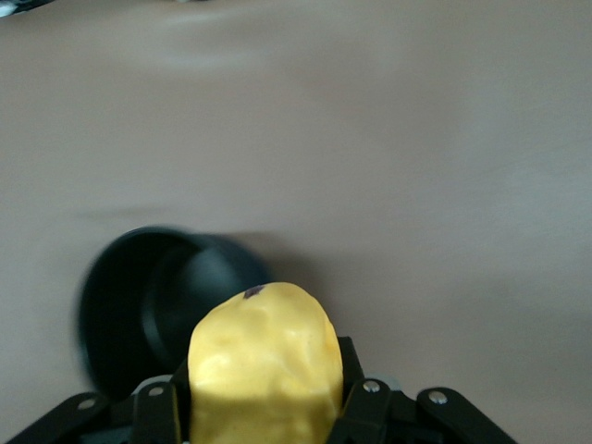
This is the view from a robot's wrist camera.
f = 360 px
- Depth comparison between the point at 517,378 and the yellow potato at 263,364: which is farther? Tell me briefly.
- Farther: the point at 517,378
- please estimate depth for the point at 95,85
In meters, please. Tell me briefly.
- Close to 0.424 m.
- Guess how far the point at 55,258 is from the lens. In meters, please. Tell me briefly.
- Estimated at 0.429 m.
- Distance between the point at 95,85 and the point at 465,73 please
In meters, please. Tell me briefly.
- Approximately 0.406 m.
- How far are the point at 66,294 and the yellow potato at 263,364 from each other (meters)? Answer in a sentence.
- I get 0.403 m.
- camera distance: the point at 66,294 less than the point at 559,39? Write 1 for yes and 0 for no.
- 0
